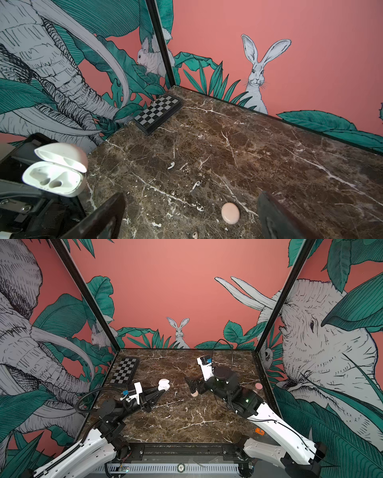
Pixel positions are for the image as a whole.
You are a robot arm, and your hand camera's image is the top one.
Prompt: Looking at this frame, how far are the fingertips from the pink round puck at pixel x=230, y=213, in inches?
Response: Approx. 13.9 inches

Prompt: How far in front of the end effector tip, along its axis, is the case at pixel x=54, y=177, in inches?
Response: Approx. 1.3 inches

Prompt: hmm, the case at pixel x=54, y=177... left of my hand or right?
Response: Left

